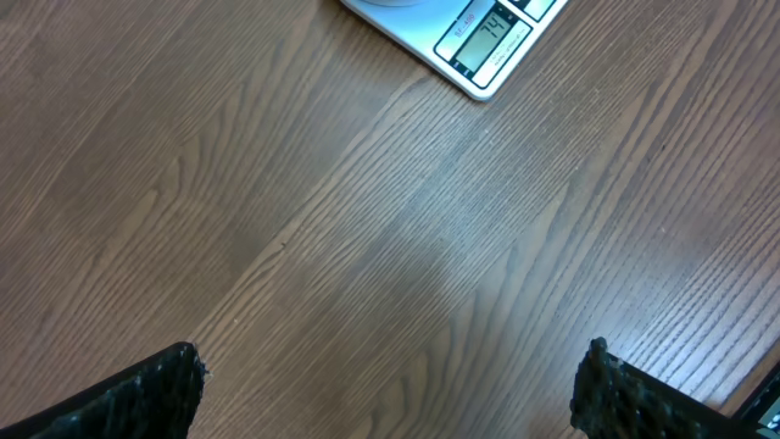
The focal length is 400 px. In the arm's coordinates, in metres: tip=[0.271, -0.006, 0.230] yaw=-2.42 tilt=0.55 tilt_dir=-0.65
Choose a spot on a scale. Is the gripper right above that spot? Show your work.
Scale: pixel (472, 37)
Where the gripper would land: (424, 285)
Gap right in the image ≈ 0.038 m
Gap up in the image ≈ 0.207 m
Image right, in the arm's axes = (cos(yaw), sin(yaw)) = (cos(-2.42), sin(-2.42)) = (-0.751, -0.661)
Image up, in the arm's axes = (-sin(yaw), cos(yaw)) = (0.661, -0.751)
Move = gap right × image right + gap up × image up = 0.038 × (-0.751, -0.661) + 0.207 × (0.661, -0.751) = (0.108, -0.181) m
Target = tip + move = (0.271, -0.006) + (0.108, -0.181) = (0.379, -0.187) m
Length of the move = √(0.108² + (-0.181)²) = 0.211 m
Lined up (within 0.02 m)? 0.211 ≥ 0.02, so no
